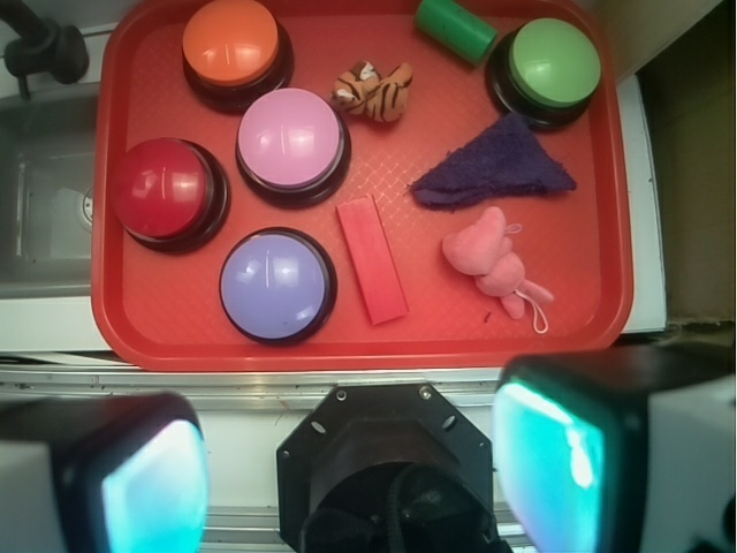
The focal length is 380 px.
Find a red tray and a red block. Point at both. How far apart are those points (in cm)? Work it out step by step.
Red tray: at (121, 335), depth ≈ 28.0 cm
Red block: at (373, 259), depth ≈ 27.8 cm
Offset across the image ≈ 19.9 cm
Depth offset = 28.0 - 27.8 = 0.2 cm
Straight-line distance = √(offset across the image² + depth offset²) = √(19.9² + 0.2²) = 19.9 cm
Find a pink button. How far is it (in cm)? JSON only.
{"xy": [293, 141], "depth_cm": 25.8}
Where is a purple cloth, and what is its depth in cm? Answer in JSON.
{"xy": [496, 172], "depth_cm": 27.3}
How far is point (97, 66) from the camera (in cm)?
29.9
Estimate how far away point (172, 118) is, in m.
0.292
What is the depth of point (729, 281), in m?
0.255
